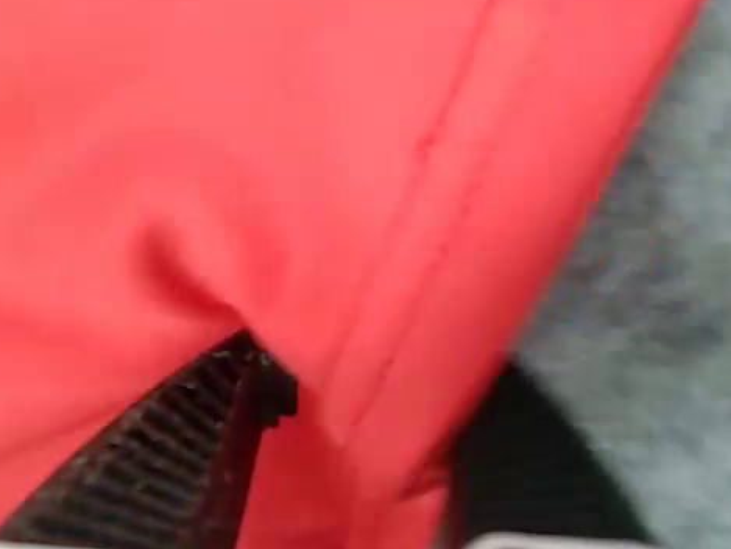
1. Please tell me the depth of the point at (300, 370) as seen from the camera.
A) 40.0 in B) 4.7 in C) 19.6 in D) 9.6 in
B
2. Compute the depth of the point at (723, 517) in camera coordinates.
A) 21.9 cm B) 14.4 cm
B
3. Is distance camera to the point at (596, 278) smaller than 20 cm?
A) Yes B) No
A
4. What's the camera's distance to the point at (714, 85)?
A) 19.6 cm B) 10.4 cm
B
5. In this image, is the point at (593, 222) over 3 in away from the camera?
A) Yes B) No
A
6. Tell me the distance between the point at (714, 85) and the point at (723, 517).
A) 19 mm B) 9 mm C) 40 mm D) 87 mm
D
